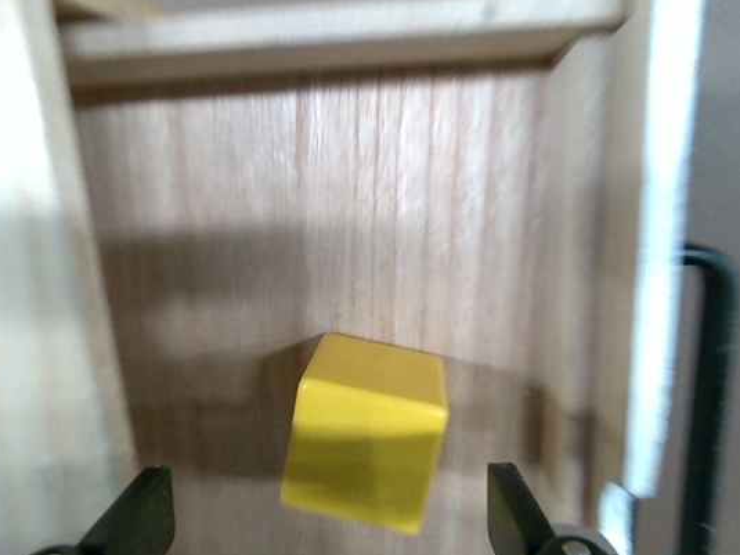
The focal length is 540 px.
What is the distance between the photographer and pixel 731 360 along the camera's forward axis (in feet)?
0.57

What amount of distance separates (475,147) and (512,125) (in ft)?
0.05

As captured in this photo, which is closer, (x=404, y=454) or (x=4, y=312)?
(x=4, y=312)

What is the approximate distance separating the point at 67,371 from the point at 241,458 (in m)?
0.10

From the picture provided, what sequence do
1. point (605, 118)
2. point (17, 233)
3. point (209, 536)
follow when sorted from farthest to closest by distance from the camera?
point (209, 536)
point (605, 118)
point (17, 233)

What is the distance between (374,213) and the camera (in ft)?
0.63

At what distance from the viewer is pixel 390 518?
16.2 cm

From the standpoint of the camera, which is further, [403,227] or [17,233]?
[403,227]

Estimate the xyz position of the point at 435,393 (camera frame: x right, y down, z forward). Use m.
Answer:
(0.020, 0.035, 0.162)

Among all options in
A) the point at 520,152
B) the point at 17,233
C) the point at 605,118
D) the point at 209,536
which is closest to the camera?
the point at 17,233

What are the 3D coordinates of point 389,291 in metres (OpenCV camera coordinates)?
(0.007, 0.005, 0.197)

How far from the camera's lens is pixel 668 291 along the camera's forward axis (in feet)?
0.44

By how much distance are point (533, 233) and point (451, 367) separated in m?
0.06

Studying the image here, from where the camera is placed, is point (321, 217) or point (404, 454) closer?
point (404, 454)

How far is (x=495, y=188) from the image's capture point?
0.602 feet

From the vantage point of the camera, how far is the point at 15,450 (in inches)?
5.70

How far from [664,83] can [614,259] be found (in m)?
0.05

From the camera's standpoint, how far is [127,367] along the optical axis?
0.718ft

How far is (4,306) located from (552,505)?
0.601ft

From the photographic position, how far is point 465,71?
17.6 centimetres

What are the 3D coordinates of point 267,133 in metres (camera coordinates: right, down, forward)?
(-0.036, -0.051, 0.189)

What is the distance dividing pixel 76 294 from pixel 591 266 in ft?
0.48

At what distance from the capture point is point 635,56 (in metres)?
0.14
